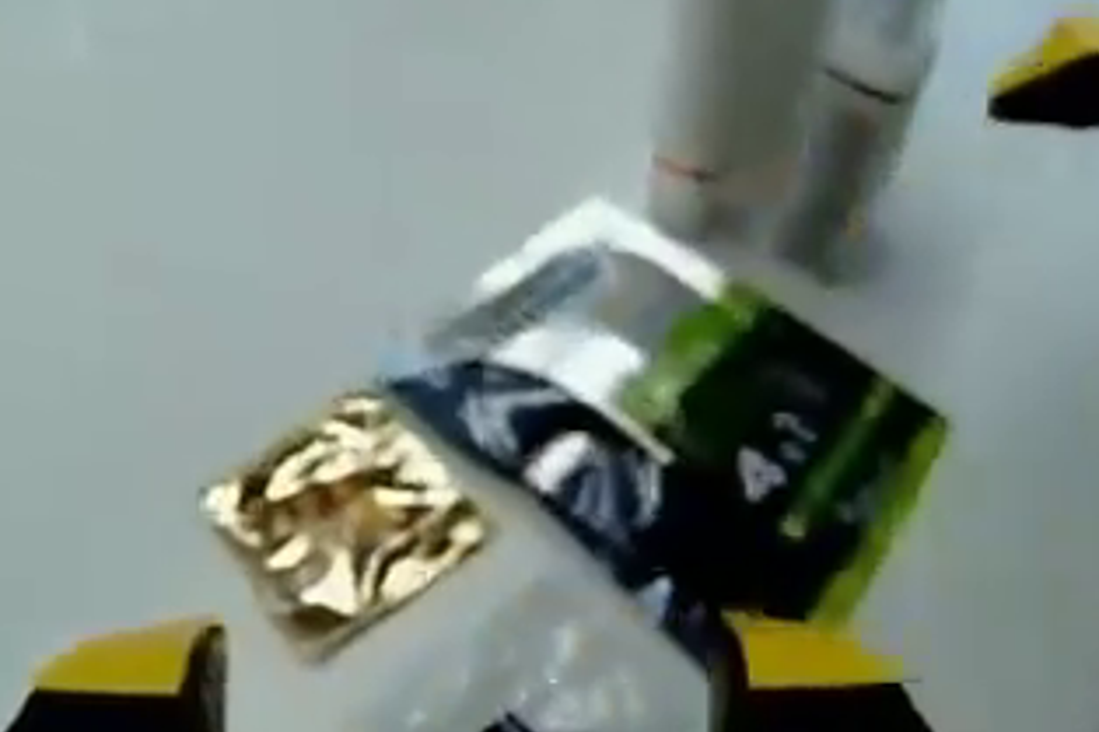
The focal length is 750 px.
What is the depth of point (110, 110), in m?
0.362
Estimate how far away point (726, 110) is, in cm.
22.5
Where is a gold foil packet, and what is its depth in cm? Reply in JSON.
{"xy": [351, 516], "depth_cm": 20.2}
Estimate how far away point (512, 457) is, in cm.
20.9
